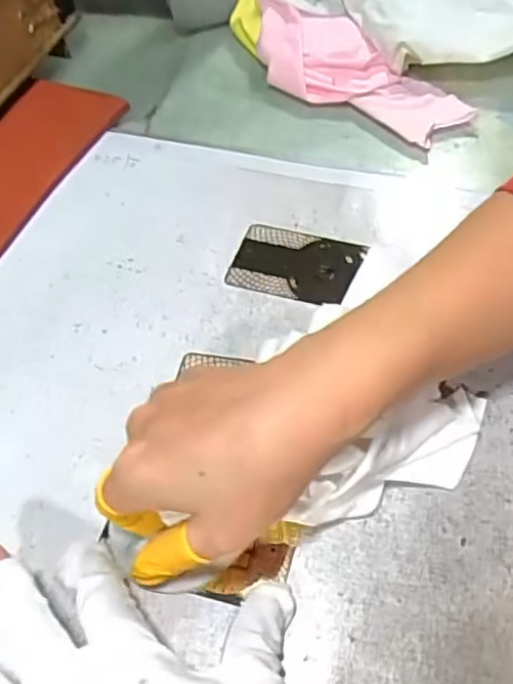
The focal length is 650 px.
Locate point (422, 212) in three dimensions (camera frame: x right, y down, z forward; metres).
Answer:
(0.103, -0.081, 0.391)

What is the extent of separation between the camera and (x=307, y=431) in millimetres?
242

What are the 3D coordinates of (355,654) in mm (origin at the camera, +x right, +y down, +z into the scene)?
(40, 126, 262)

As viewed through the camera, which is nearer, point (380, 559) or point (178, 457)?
point (178, 457)

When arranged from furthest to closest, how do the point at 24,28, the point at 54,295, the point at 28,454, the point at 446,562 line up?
1. the point at 24,28
2. the point at 54,295
3. the point at 28,454
4. the point at 446,562

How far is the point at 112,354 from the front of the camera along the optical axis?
35.5cm

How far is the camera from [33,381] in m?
0.353

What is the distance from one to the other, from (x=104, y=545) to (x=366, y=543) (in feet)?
0.377

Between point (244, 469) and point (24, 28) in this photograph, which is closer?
point (244, 469)

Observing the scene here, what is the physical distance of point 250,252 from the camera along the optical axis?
386 mm

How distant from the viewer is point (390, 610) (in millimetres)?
269

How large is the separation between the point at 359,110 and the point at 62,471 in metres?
0.307

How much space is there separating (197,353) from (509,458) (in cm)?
16.7

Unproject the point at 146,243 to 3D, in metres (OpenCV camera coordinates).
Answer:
(-0.066, -0.060, 0.398)

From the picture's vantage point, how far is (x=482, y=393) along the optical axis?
315 millimetres

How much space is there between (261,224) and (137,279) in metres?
0.081

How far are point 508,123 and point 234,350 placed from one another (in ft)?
0.845

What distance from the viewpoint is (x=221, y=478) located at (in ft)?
0.790

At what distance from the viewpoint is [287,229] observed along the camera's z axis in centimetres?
39.3

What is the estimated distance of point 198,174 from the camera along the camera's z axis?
428 mm

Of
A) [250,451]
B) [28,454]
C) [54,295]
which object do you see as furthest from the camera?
[54,295]

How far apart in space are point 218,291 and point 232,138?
0.138 meters

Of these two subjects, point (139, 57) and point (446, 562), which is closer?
point (446, 562)
